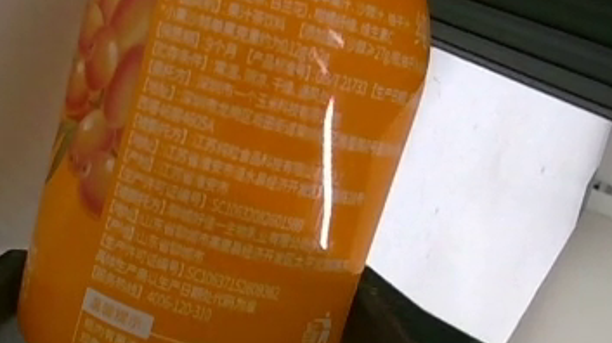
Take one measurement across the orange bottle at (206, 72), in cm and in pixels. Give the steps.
Physical span ≈ 5.6 cm
Edge pixels: (78, 41), (411, 122)
Span in the image = √((411 - 78)² + (122 - 41)²) = 343 px
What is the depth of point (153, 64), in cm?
10.1
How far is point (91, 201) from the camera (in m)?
0.11
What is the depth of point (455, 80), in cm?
34.1
